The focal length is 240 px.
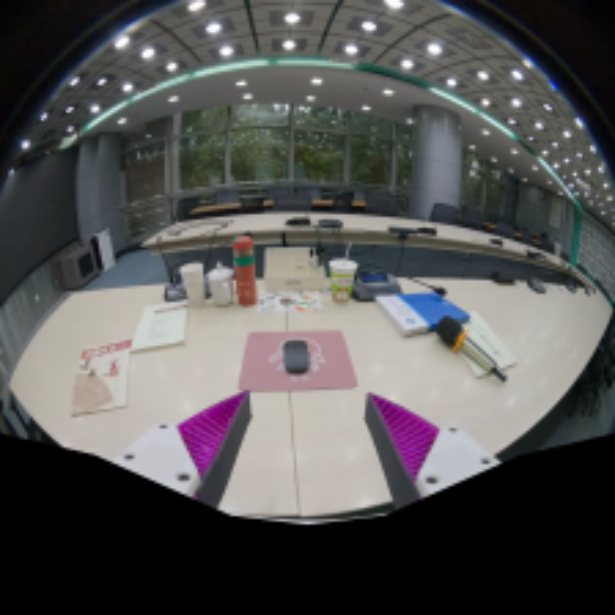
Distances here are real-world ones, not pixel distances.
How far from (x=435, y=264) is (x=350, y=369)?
3435 millimetres

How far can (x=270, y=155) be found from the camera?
174.12 inches

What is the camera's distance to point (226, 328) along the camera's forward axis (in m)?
0.677

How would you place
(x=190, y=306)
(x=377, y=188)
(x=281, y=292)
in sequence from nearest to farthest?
(x=190, y=306), (x=281, y=292), (x=377, y=188)

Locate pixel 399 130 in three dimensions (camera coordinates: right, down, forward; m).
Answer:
(2.224, -4.283, 4.313)

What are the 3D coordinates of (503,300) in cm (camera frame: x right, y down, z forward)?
(94.7, -2.9, 86.7)

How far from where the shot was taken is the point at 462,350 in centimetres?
57.2

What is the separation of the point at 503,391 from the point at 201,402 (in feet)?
2.401

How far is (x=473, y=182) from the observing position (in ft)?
15.157

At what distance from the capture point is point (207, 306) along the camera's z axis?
2.564 feet

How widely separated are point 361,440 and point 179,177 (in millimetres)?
5710

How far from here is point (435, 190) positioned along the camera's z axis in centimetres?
336.3

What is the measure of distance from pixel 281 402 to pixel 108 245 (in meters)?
4.586

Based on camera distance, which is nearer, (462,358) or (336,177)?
(462,358)

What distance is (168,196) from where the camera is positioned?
4.124 m

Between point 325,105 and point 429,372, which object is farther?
point 325,105

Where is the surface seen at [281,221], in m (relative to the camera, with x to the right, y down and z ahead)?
(-0.242, -0.783, 2.094)

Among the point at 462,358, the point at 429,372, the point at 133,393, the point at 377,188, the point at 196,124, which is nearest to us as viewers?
the point at 133,393

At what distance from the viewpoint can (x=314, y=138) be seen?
4386 mm

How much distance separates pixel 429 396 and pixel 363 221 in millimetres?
2059

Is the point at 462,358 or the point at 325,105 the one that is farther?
the point at 325,105

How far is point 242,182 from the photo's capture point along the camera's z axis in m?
4.603

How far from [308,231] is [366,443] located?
1.674 meters
